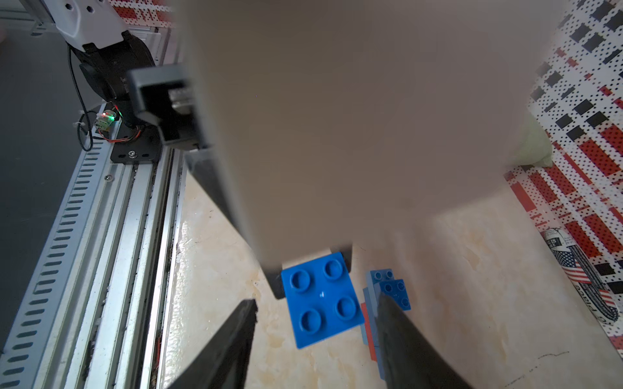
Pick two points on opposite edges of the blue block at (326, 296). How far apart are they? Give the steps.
Actual span ≈ 3.2 cm
Opposite edges: (288, 310), (353, 288)
Span in pixels = √((353 − 288)² + (310 − 288)²) = 69 px
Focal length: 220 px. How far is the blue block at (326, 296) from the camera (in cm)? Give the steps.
Depth = focal length × actual span / span in pixels = 220 × 3.2 / 69 = 10.2 cm
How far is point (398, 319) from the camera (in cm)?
7.8
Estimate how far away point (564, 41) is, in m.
0.435
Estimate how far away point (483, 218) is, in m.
0.462
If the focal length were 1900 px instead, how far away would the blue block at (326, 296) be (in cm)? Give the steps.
Depth = focal length × actual span / span in pixels = 1900 × 3.2 / 69 = 88.1 cm
